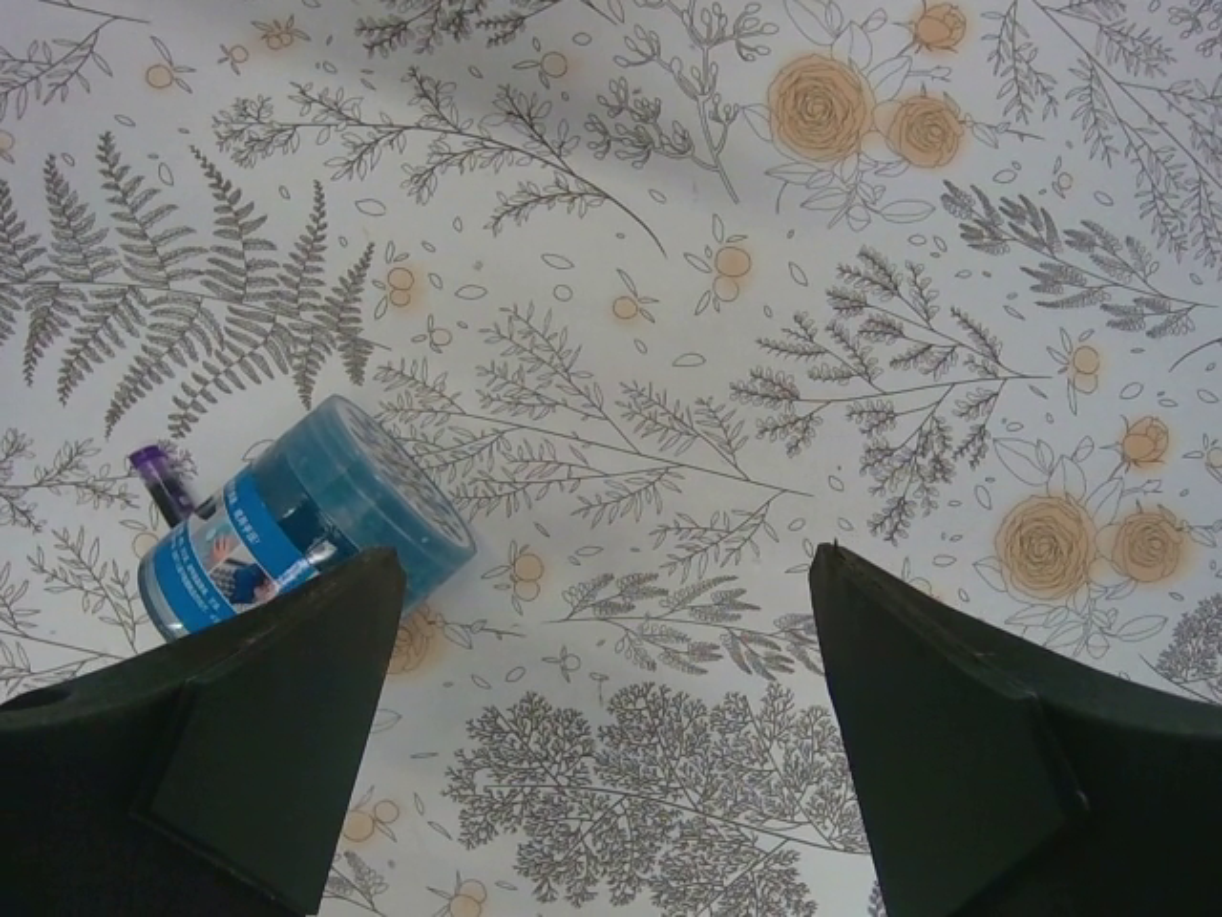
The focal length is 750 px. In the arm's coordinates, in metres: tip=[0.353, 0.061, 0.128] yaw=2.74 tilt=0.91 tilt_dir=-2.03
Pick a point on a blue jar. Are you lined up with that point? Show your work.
Blue jar: at (333, 491)
Going straight down, the gripper lands at: (584, 534)
Error right in the picture ~ -0.068 m
Error up in the picture ~ 0.014 m
Picture right, in the arm's axes = (cos(yaw), sin(yaw)) = (cos(2.74), sin(2.74)) = (-0.920, 0.391)
Picture up, in the arm's axes = (-sin(yaw), cos(yaw)) = (-0.391, -0.920)
Move = error right * picture right + error up * picture up = -0.068 * (-0.920, 0.391) + 0.014 * (-0.391, -0.920) = (0.057, -0.039) m
Goal = tip + move = (0.353, 0.061) + (0.057, -0.039) = (0.410, 0.022) m
Length of the move = sqrt(0.057**2 + (-0.039)**2) = 0.069 m
Lined up (within 0.02 m)? 0.069 >= 0.02, so no
